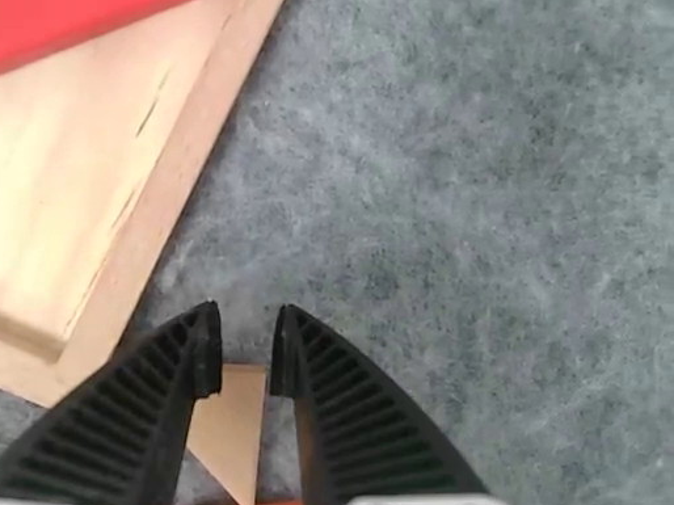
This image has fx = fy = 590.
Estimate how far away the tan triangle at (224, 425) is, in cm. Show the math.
Real size: about 2.8 cm
Edges: (220, 483), (230, 365)
Size in the image = sqrt((230 - 220)^2 + (483 - 365)^2) = 118 px
Depth = focal length * real size / size in the image = 590 * 2.8 / 118 = 14.0 cm
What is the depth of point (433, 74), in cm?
15.2
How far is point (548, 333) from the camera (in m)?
0.16
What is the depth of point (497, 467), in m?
0.15
